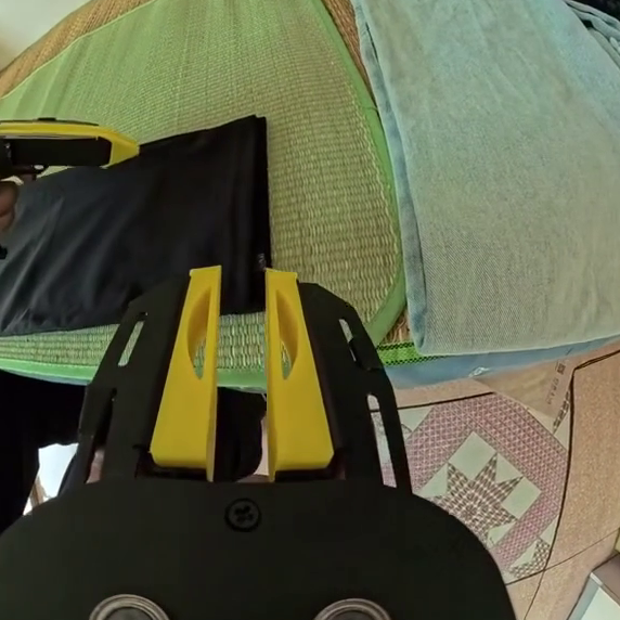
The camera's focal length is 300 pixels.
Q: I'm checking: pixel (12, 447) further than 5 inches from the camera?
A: yes
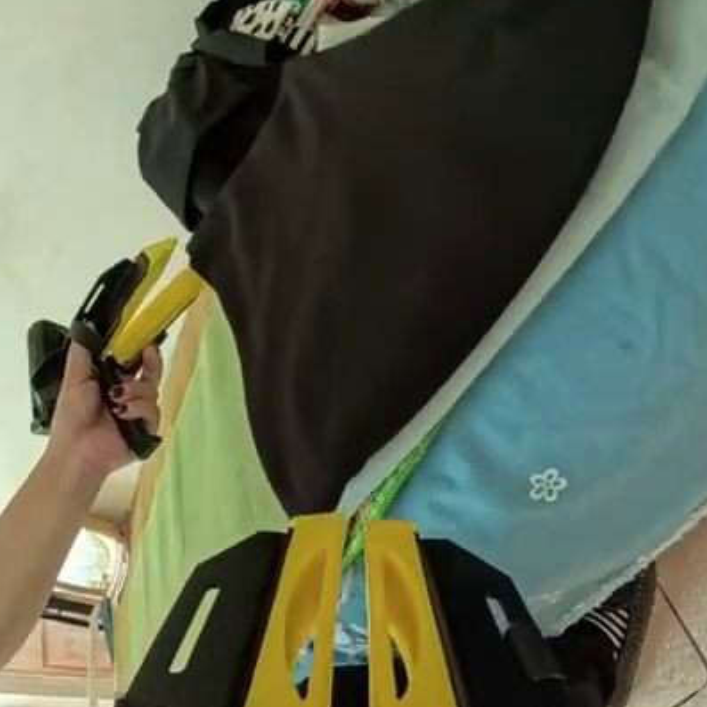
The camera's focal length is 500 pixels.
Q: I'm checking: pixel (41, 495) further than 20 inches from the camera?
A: no
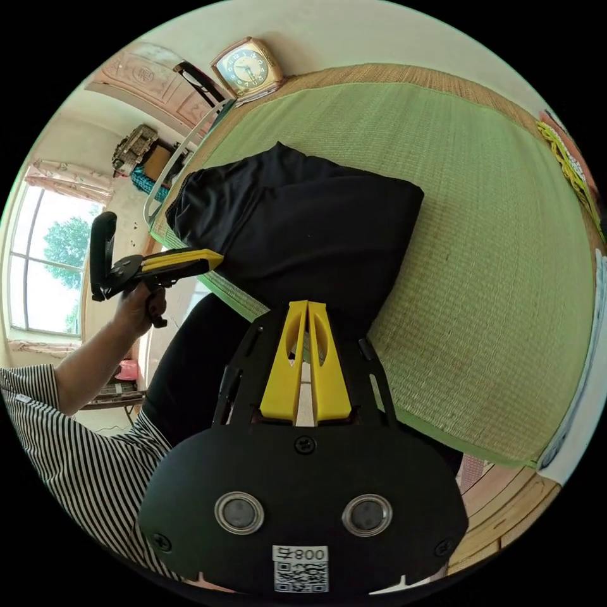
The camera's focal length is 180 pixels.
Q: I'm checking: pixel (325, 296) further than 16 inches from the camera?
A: no
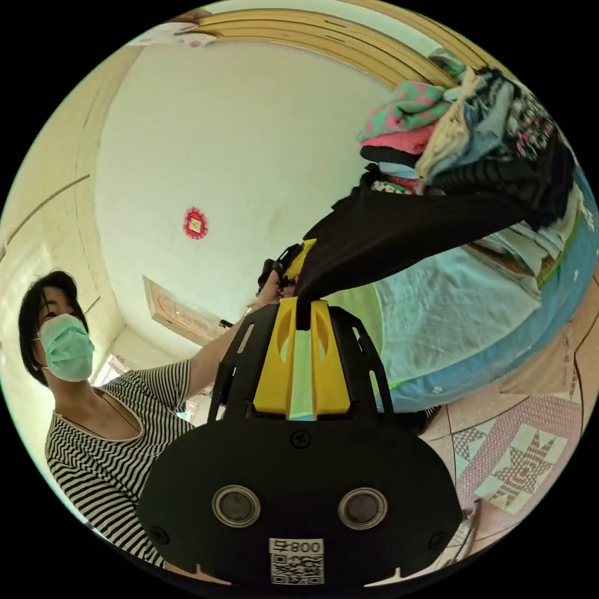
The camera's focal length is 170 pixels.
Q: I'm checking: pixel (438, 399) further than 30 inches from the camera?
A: no
